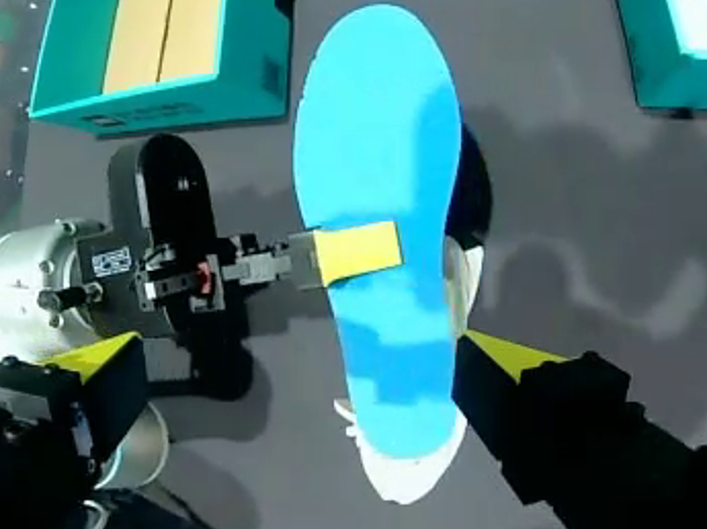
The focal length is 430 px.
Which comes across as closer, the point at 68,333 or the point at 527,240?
the point at 68,333

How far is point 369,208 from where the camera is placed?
213 mm

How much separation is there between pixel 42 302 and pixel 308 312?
0.327 m

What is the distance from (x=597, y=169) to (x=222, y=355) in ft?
1.594

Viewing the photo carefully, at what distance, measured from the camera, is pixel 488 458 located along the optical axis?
428mm

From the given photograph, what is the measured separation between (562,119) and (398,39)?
254mm

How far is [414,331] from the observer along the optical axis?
0.716ft

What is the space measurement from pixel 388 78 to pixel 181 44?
0.464 metres

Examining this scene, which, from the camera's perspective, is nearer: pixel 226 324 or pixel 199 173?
pixel 199 173

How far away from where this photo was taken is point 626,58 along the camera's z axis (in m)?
0.352

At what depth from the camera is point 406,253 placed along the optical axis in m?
0.212

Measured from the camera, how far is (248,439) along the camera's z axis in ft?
1.738

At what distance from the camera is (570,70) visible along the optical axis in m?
0.376

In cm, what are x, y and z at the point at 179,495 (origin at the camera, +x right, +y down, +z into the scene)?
(-25.7, 38.2, 58.5)

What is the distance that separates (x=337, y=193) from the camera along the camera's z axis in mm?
216

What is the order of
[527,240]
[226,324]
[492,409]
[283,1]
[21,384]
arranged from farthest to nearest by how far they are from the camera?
[226,324] > [283,1] > [527,240] > [492,409] > [21,384]

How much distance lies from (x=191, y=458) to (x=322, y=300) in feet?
1.088

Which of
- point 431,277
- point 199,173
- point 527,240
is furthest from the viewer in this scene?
point 527,240

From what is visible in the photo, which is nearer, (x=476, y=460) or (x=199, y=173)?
(x=199, y=173)

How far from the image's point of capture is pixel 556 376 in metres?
0.084

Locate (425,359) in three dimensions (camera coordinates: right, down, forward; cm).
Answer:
(3.8, 5.0, 22.1)

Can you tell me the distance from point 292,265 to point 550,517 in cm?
44.6

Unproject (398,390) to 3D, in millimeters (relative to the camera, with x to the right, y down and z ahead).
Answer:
(25, 68, 227)
